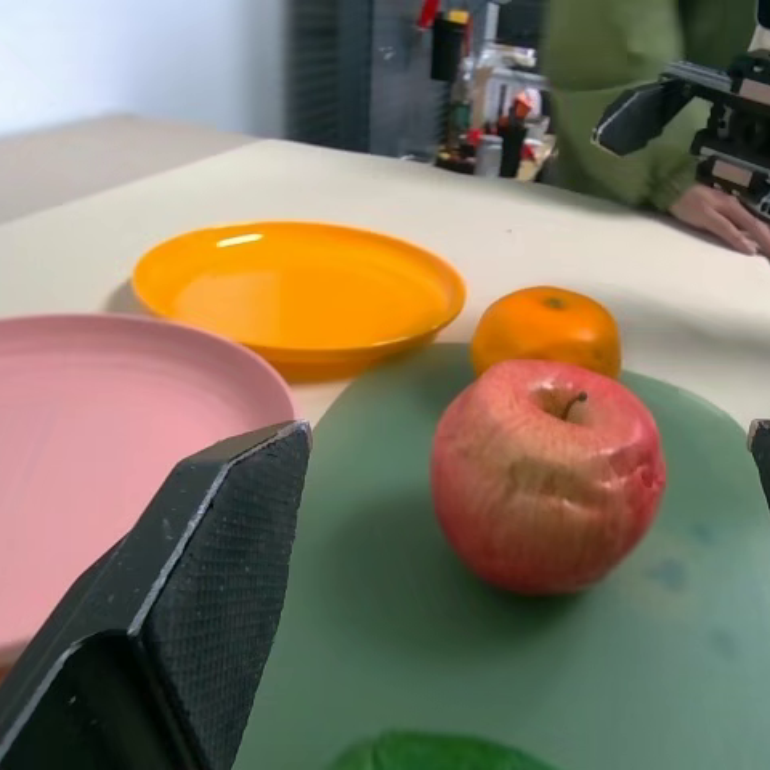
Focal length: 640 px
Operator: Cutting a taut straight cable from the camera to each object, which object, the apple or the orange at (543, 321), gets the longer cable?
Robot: the orange
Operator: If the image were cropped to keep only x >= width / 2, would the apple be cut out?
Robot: no
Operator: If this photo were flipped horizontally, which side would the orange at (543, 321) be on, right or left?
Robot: left
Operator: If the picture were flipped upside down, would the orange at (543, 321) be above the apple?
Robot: no
